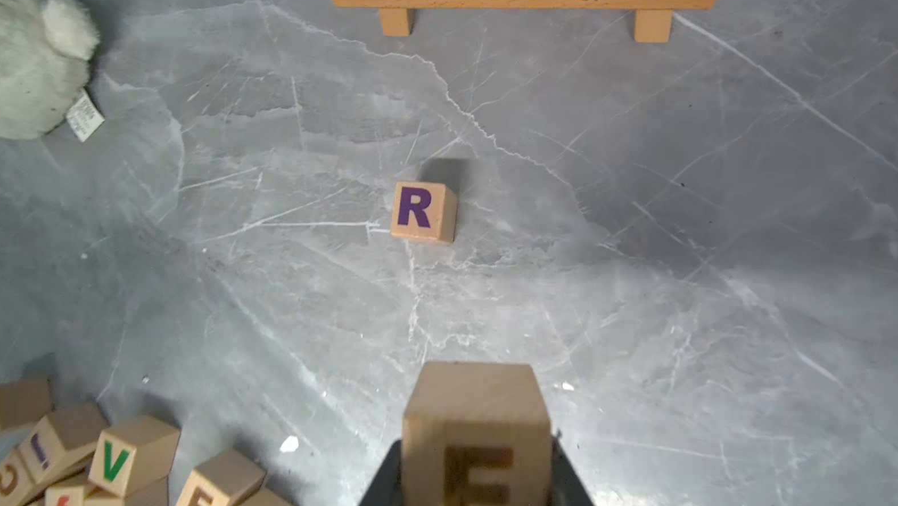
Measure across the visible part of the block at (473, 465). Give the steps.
Physical size ~ 3.0 cm
Edges: (402, 464), (550, 467)
Size in the image = sqrt((550 - 402)**2 + (467 - 464)**2) = 148 px
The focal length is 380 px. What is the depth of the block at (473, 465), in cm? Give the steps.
Distance = focal length * physical size / size in the image = 380 * 3.0 / 148 = 7.7 cm
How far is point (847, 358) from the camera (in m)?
0.189
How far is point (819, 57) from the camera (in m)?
0.202
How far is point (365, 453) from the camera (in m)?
0.233
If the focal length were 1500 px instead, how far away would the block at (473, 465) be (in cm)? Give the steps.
Distance = focal length * physical size / size in the image = 1500 * 3.0 / 148 = 30.4 cm
